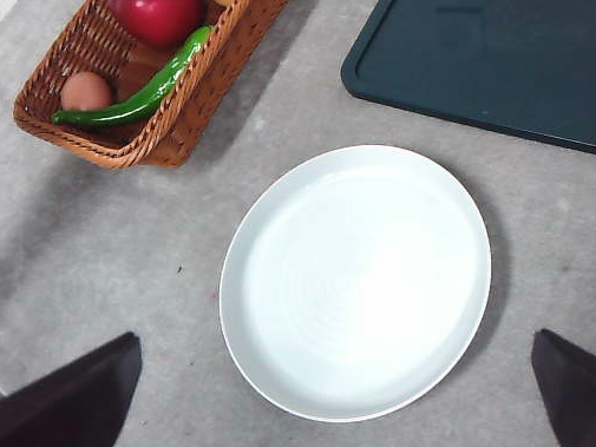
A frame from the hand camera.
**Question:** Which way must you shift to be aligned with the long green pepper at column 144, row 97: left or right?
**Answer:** Left.

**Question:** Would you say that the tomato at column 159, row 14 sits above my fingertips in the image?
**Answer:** Yes.

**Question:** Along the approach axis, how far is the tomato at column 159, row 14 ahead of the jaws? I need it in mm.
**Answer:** 406 mm.

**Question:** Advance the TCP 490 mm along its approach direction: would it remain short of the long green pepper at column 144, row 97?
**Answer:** No.

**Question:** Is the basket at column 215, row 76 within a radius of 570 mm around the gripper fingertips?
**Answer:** Yes.

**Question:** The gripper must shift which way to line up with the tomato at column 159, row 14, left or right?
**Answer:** Left.

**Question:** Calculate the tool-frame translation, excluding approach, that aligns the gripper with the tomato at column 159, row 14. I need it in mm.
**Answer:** 157 mm to the left and 71 mm up.

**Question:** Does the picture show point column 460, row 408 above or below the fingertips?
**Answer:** Below.

